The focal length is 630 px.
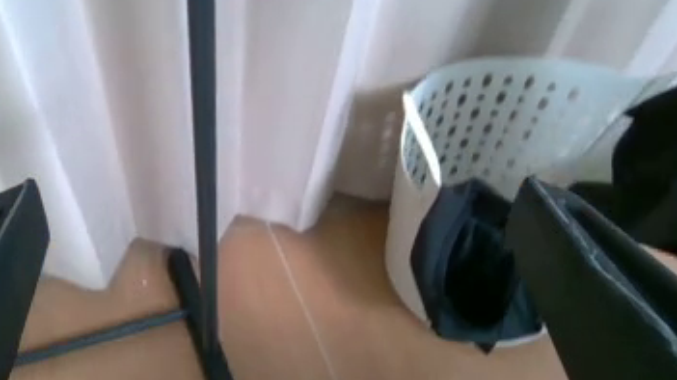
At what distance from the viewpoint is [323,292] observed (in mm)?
1085

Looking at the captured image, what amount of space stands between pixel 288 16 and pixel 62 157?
332 millimetres

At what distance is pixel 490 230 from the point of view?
798 millimetres

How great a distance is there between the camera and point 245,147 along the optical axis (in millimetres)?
1003

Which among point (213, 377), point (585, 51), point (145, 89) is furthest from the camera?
point (585, 51)

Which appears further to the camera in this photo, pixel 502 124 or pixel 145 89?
pixel 502 124

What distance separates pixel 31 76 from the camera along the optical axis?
64.0 cm

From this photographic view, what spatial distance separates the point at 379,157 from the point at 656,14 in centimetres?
46.4

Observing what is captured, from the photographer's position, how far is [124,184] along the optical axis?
940mm

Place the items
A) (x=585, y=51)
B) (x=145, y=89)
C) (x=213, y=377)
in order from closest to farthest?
(x=145, y=89) < (x=213, y=377) < (x=585, y=51)

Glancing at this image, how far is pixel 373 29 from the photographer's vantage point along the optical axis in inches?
35.69

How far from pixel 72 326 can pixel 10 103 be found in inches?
17.16

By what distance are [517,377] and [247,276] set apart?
18.15 inches

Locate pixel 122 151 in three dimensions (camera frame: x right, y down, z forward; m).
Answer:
(-0.311, -0.058, 0.886)

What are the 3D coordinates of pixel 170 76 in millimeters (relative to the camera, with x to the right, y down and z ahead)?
(-201, -137, 745)

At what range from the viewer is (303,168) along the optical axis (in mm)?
1009

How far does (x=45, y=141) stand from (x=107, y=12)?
6.52 inches

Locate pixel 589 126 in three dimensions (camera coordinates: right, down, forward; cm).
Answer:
(39.1, -10.0, 109.1)

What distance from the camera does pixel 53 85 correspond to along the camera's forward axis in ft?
2.243

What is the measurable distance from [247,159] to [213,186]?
37.4 cm

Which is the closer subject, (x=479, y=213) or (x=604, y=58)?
(x=479, y=213)

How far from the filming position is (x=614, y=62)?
3.696 feet
